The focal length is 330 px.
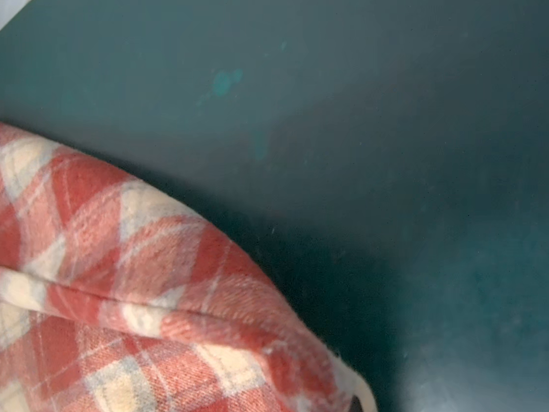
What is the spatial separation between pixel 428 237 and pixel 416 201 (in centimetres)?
1.7

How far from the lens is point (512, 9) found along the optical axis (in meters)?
0.130

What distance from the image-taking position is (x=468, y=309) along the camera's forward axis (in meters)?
0.133

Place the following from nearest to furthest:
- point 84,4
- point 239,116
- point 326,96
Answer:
point 326,96
point 239,116
point 84,4

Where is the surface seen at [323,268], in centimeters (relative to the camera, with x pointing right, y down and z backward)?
(2.7, 3.1, -17.1)

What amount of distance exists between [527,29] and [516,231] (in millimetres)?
79

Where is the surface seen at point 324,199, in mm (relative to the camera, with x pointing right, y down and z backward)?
(27, -3, -171)

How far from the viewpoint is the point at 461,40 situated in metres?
0.140

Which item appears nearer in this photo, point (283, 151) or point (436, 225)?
point (436, 225)

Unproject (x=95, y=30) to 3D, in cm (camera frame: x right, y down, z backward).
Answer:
(-12.3, -11.5, -26.7)

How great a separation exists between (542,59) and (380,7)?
7.6cm

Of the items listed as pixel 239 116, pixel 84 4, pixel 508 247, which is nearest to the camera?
pixel 508 247

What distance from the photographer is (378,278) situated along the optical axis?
0.510ft

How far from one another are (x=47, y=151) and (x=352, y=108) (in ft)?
0.672

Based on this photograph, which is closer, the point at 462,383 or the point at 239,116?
the point at 462,383

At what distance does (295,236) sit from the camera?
0.590 feet

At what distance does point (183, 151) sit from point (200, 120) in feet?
0.072

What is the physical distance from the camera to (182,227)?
181 millimetres

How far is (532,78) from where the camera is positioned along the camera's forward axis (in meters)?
0.125

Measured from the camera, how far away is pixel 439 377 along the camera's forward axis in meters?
0.138

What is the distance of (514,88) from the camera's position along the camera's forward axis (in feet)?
0.420

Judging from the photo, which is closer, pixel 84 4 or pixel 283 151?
pixel 283 151

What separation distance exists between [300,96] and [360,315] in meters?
0.112
